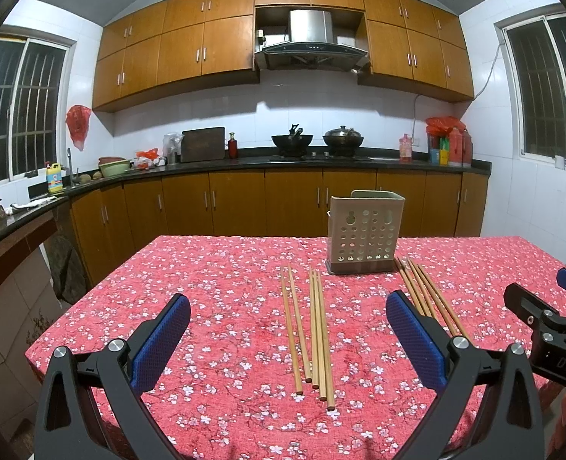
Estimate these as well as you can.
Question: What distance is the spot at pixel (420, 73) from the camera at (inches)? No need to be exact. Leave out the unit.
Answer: 54

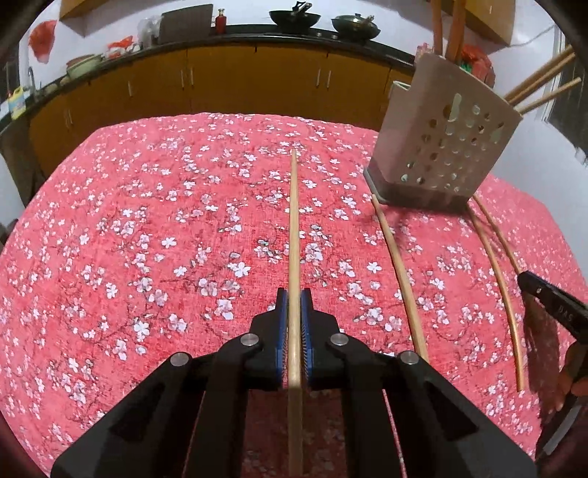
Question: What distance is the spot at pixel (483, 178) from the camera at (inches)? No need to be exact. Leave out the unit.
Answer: 7

